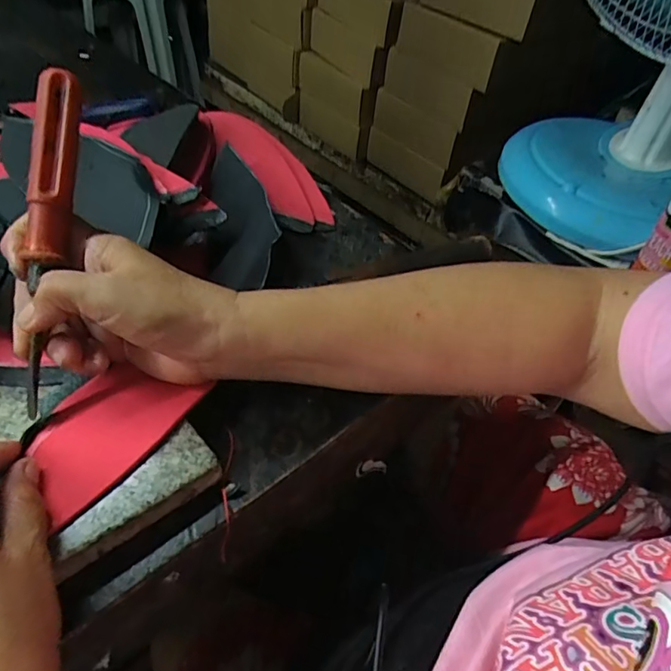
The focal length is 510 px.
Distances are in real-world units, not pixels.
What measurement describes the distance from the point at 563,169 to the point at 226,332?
54.7 cm

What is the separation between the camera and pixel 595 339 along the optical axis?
28.4 cm

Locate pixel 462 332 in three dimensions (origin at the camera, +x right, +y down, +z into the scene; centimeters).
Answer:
(7.0, -0.1, 28.6)

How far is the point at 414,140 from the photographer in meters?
1.035

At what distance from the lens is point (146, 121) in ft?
1.607

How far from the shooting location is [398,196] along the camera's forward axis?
3.524 feet

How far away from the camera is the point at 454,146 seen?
885mm

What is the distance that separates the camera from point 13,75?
0.609 m

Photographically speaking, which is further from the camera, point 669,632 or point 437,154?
point 437,154

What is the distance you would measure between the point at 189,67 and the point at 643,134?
1.819 meters

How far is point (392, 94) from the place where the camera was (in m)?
0.978

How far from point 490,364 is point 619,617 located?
14.6cm

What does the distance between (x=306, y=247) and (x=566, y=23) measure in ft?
1.843

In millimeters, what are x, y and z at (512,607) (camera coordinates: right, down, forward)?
(102, 157, 290)

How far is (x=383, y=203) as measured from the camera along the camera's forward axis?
111.5 cm

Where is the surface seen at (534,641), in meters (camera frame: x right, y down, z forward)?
(0.102, 0.158, 0.258)

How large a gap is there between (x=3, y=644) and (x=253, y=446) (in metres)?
0.147

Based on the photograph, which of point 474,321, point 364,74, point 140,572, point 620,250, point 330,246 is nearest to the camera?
point 140,572

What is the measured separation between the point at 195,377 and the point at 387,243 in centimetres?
22.3

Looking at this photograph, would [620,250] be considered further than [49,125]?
Yes

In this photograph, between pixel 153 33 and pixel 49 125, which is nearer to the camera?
pixel 49 125

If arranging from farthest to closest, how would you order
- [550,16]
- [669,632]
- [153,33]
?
[153,33], [550,16], [669,632]

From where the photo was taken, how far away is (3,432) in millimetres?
271
